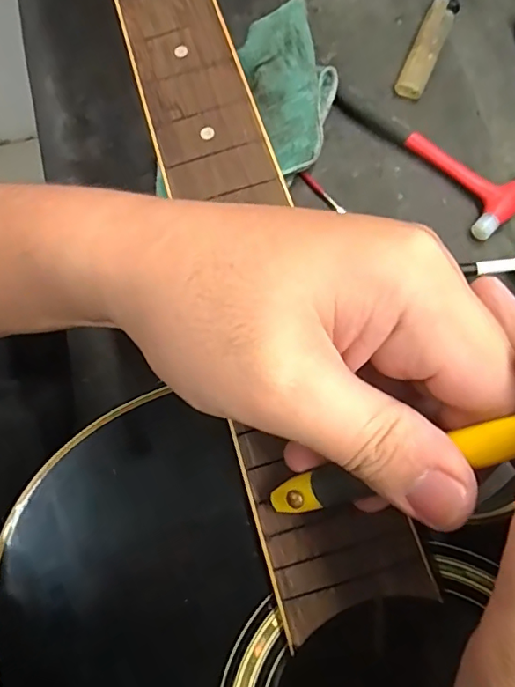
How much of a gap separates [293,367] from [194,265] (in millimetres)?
43

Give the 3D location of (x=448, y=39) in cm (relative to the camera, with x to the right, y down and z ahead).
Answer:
(13.7, -21.6, 39.4)

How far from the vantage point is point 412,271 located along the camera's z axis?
0.465 feet

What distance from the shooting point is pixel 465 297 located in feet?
0.471

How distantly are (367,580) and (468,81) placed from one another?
1.155ft

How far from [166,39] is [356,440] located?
0.227 m

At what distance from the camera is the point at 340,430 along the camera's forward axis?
146mm

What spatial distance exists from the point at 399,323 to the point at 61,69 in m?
0.370

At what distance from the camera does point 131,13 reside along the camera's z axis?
0.917ft

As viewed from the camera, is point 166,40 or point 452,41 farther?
point 452,41

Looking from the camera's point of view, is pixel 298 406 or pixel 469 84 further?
pixel 469 84

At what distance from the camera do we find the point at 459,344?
0.145 m

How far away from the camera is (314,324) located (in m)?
0.143

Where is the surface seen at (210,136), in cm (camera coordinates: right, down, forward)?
(-2.2, -9.6, 25.4)

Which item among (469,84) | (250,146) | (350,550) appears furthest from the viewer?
(469,84)

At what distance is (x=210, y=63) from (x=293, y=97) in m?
0.102

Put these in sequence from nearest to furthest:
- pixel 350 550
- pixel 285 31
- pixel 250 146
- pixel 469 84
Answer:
1. pixel 350 550
2. pixel 250 146
3. pixel 285 31
4. pixel 469 84

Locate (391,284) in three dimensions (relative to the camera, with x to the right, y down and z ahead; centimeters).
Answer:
(3.5, -1.5, 14.1)

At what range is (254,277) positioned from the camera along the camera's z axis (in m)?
0.145

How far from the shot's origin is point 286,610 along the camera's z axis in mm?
192

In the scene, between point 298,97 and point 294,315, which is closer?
point 294,315

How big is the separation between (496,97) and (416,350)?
0.320m

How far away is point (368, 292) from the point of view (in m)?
0.141
